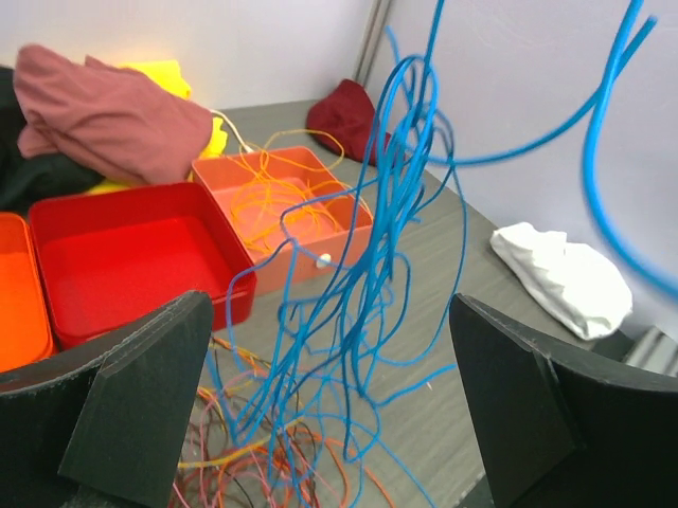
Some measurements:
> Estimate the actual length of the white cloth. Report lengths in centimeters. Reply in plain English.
The longest measurement of the white cloth is around 20.8 cm.
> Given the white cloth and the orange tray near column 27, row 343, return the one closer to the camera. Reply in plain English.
Of the white cloth and the orange tray near column 27, row 343, the camera is closer to the orange tray.
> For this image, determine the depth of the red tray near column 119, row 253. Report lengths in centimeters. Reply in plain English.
Looking through the camera, the red tray near column 119, row 253 is about 47.5 cm away.
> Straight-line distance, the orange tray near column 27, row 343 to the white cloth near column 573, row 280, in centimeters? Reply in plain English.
The direct distance between the orange tray near column 27, row 343 and the white cloth near column 573, row 280 works out to 65.8 cm.
